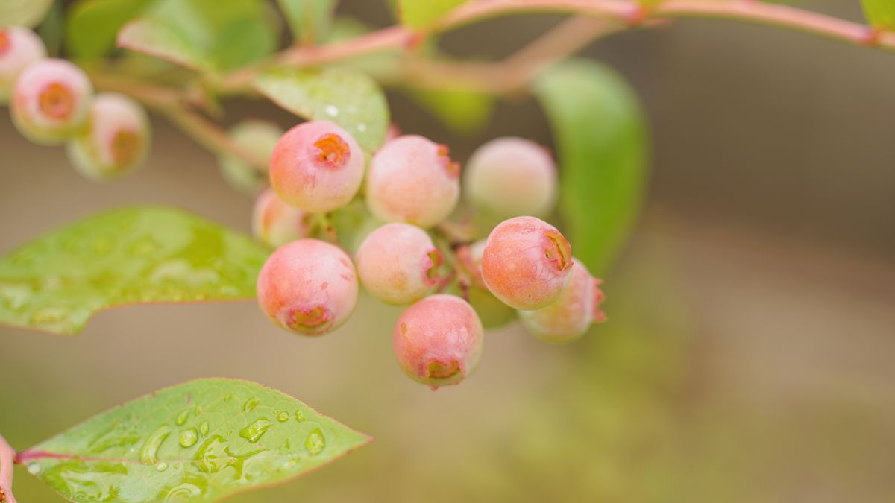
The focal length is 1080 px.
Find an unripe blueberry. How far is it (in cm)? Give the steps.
Location: (308, 288)
Edge pixels: (258, 285), (357, 289)
Span in pixels = √((357 − 258)² + (289 − 285)²) = 99 px
True span ≈ 1.1 cm
Depth = focal length × true span / span in pixels = 1080 × 1.1 / 99 = 12.0 cm
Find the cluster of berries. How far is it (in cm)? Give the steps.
Location: (410, 247)
Edge pixels: (230, 169), (598, 285)
Span in pixels = √((598 − 230)² + (285 − 169)²) = 386 px
True span ≈ 4.6 cm
Depth = focal length × true span / span in pixels = 1080 × 4.6 / 386 = 12.9 cm
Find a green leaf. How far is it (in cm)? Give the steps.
Location: (191, 445)
Edge pixels: (22, 462), (365, 435)
Span in pixels = √((365 − 22)² + (462 − 435)²) = 344 px
True span ≈ 3.8 cm
Depth = focal length × true span / span in pixels = 1080 × 3.8 / 344 = 11.9 cm
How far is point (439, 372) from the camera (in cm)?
12.5
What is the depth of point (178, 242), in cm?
14.8
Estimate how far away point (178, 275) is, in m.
0.143
